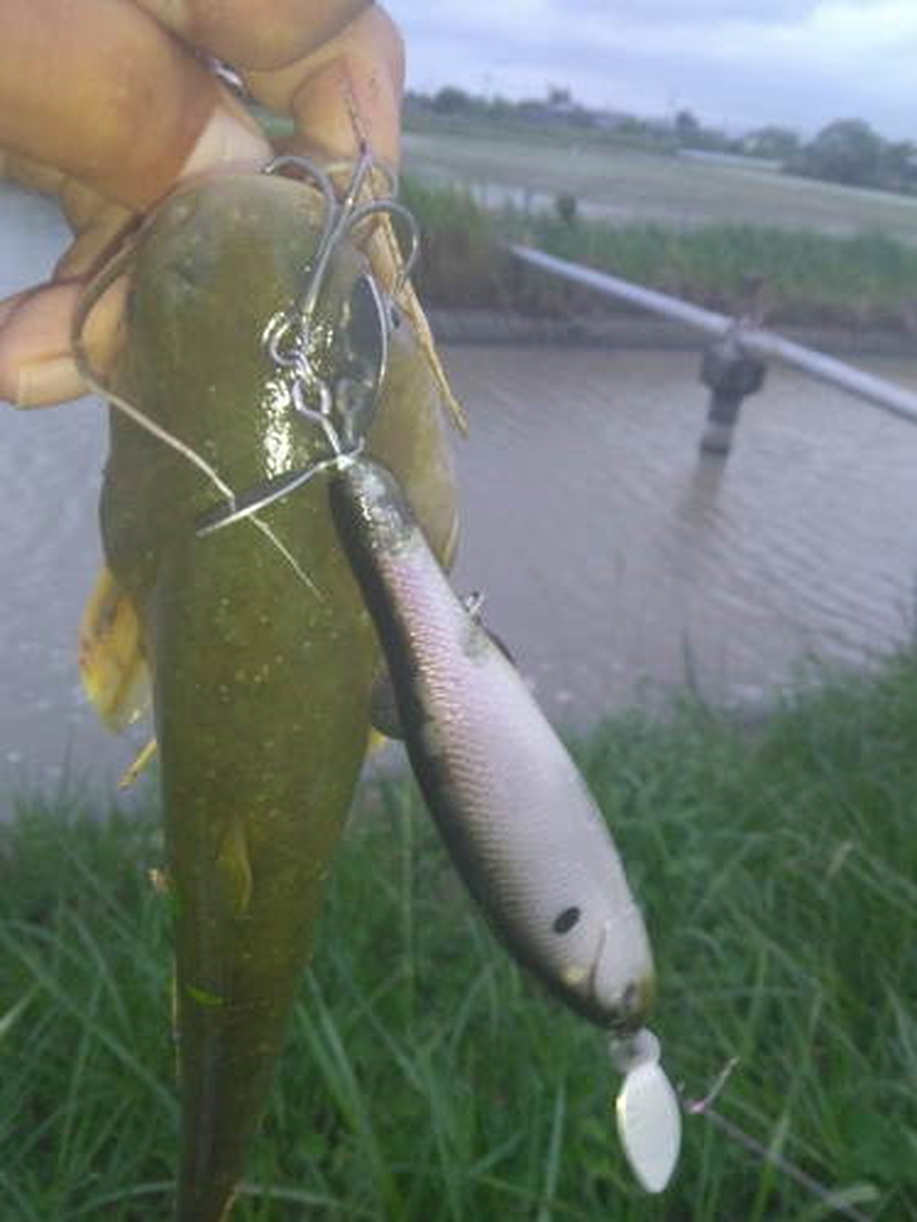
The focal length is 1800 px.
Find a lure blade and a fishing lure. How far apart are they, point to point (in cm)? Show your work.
Lure blade: pixel (646, 1113), depth ≈ 24.9 cm
Fishing lure: pixel (507, 805), depth ≈ 23.2 cm
Gap across the image ≈ 4.9 cm
Depth gap = 24.9 − 23.2 = 1.7 cm
Straight-line distance = √(gap across the image² + depth gap²) = √(4.9² + 1.7²) = 5.2 cm
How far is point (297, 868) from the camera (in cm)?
24.8
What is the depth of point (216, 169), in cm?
24.0
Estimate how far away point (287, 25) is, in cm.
22.8
